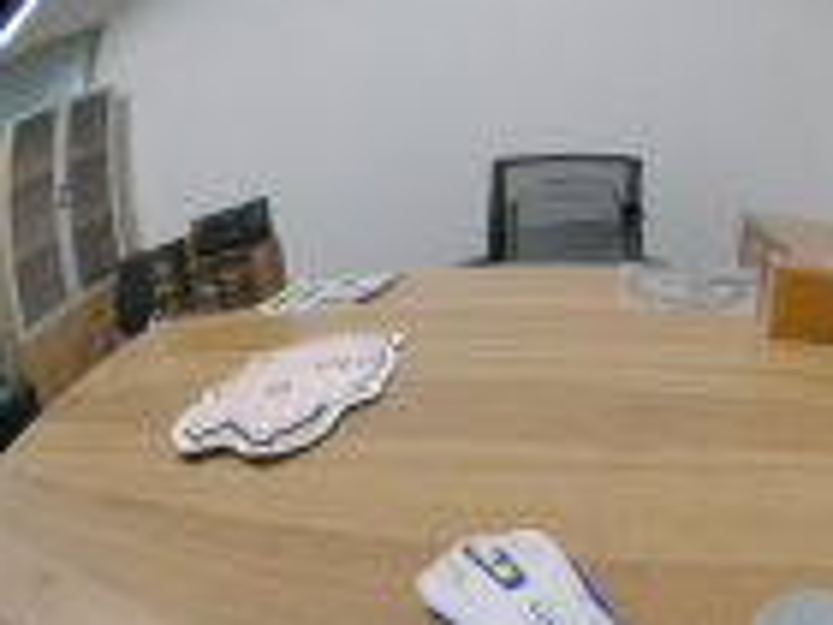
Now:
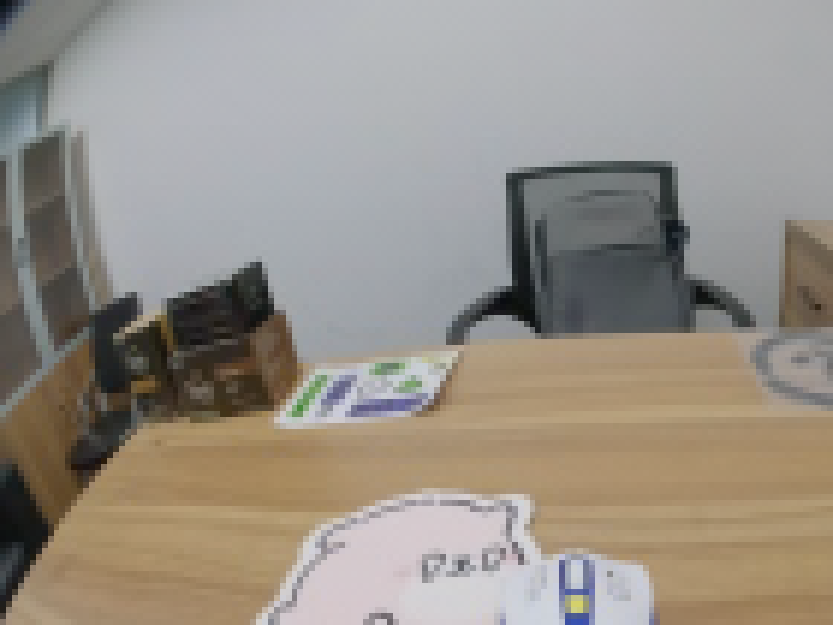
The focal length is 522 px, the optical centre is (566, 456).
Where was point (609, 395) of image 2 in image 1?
[498, 294]
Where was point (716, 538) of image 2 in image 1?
[524, 357]
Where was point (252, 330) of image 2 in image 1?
[253, 245]
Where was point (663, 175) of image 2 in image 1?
[632, 167]
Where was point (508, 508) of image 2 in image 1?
[387, 341]
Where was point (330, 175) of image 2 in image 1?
[346, 154]
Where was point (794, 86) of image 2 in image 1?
[769, 94]
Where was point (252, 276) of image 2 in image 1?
[259, 207]
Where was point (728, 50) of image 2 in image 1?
[708, 59]
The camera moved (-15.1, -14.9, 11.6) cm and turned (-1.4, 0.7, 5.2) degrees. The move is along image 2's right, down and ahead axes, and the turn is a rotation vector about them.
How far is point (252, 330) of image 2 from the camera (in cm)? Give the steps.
Same point in image 1: (253, 245)
Lens distortion: too large to triangulate
Depth by eye ≈ 51.8 cm
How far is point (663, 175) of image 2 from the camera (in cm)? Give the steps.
Same point in image 1: (632, 167)
Lens distortion: too large to triangulate
Depth by eye ≈ 113.2 cm
